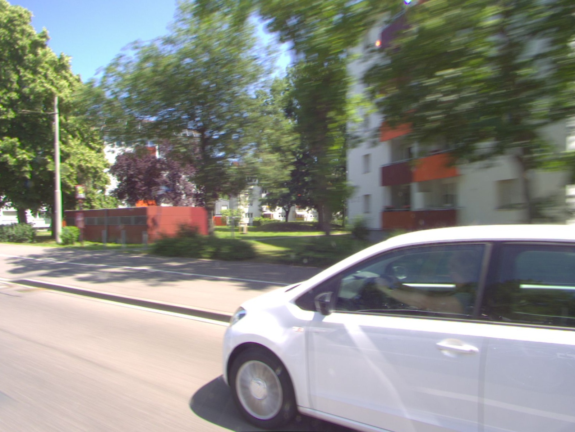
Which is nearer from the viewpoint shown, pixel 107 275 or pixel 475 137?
pixel 475 137

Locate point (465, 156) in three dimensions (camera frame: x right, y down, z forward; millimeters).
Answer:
(4109, -1327, 8267)

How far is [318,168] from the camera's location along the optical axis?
1023 cm

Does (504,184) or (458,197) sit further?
(458,197)

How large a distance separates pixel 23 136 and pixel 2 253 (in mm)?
14742

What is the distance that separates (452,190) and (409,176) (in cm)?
234

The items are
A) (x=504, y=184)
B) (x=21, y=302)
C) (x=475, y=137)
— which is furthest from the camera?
(x=504, y=184)

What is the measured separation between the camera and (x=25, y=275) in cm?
966

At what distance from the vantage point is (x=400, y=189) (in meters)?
22.2

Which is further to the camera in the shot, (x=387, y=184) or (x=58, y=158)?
(x=58, y=158)

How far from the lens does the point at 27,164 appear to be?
81.1 ft

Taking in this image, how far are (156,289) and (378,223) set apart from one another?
17.9 m

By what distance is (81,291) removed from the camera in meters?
7.65

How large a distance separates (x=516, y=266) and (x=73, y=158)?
1218 inches

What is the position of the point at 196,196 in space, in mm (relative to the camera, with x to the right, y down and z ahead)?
(-10502, -2202, 40585)

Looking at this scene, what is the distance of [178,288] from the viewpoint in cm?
751

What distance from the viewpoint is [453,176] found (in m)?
16.9

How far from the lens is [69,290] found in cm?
789

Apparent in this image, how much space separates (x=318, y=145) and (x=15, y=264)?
11338 millimetres

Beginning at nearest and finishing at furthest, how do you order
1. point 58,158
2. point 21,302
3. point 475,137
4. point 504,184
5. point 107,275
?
point 21,302
point 475,137
point 107,275
point 504,184
point 58,158

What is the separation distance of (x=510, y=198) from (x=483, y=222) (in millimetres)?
1436

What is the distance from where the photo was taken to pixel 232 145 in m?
15.8

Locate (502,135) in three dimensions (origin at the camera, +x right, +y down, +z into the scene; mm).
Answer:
(4682, -1685, 7811)
